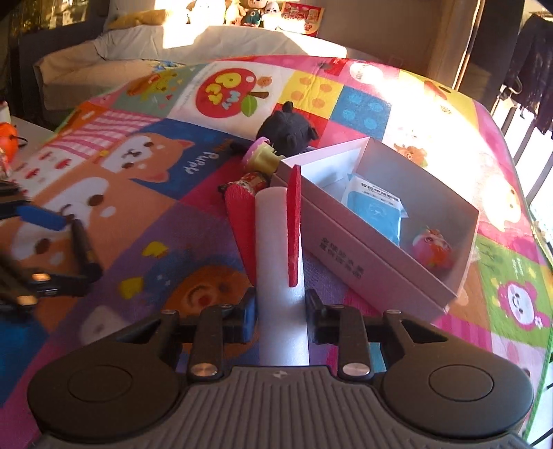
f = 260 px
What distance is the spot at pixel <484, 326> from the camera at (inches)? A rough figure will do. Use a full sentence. From where the picture was taken, the spot at pixel <484, 326> is about 9 in away.
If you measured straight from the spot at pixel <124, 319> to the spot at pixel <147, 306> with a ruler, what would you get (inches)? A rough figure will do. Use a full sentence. The Euclidean distance from the spot at pixel <124, 319> to the spot at pixel <147, 306> measures 1 in.
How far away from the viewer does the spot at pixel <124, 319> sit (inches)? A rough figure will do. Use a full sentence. The spot at pixel <124, 319> has a depth from the camera of 7 in.
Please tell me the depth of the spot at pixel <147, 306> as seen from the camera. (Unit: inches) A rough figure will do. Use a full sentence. Judging by eye, the spot at pixel <147, 306> is 7 in from the camera.
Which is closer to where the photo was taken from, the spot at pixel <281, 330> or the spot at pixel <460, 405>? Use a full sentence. In this photo, of the spot at pixel <281, 330> and the spot at pixel <460, 405>, the one closer to the camera is the spot at pixel <460, 405>.
